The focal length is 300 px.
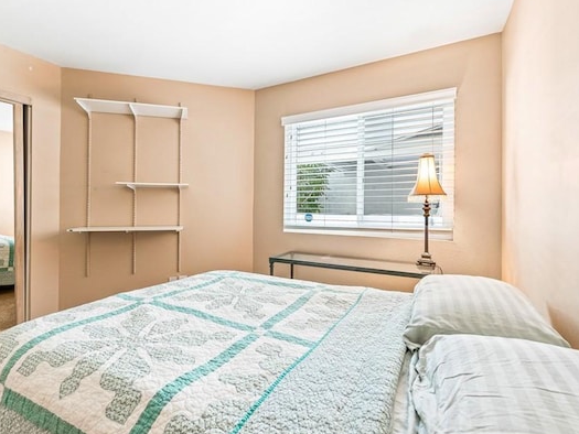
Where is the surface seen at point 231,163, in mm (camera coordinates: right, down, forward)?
(-632, -566, 3206)

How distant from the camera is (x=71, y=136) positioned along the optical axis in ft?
9.08

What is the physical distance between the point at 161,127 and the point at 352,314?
103 inches

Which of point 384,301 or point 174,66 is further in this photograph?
point 174,66

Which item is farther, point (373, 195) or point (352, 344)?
point (373, 195)

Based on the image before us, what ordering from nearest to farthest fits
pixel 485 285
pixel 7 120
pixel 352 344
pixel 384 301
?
pixel 352 344 < pixel 485 285 < pixel 384 301 < pixel 7 120

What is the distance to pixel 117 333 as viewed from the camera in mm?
1067

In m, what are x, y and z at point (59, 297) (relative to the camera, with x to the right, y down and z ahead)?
(-2.21, 0.78, 2.77)

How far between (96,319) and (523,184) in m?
2.19

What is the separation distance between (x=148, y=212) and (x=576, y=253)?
3039 millimetres

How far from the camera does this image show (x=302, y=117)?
2.96 metres

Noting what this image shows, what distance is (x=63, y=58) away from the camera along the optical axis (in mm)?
2598

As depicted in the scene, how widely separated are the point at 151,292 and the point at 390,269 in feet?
5.33

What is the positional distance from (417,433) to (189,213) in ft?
9.16

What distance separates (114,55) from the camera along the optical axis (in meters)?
2.55

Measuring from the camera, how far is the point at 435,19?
210 centimetres

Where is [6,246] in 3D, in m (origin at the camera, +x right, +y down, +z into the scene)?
(-2.42, 0.25, 2.46)

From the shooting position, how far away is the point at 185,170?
10.0 feet

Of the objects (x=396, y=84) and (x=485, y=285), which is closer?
(x=485, y=285)

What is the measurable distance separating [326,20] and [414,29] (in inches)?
24.8

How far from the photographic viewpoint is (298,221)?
3.06m

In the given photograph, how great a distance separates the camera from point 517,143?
1.81 meters

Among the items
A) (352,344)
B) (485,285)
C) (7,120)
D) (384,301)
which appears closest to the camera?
(352,344)
